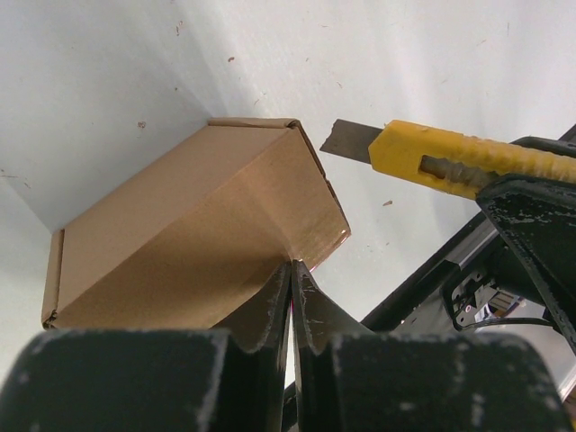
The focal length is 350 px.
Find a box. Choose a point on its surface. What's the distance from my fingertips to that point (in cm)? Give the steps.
Where the fingertips would meet: pixel (286, 260), depth ≈ 14.9 cm
Box: pixel (183, 243), depth ≈ 12.5 cm
Forward = object depth - fingertip depth = 12.5 - 14.9 = -2.4 cm
Right of the fingertips ≈ -3.7 cm
Down from the fingertips ≈ -0.9 cm
Distance = √(forward² + right² + down²) = √((-2.4)² + (-3.7)² + (-0.9)²) = 4.5 cm
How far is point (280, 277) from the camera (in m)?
0.123
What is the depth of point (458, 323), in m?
0.424
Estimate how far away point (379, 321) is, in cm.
36.7
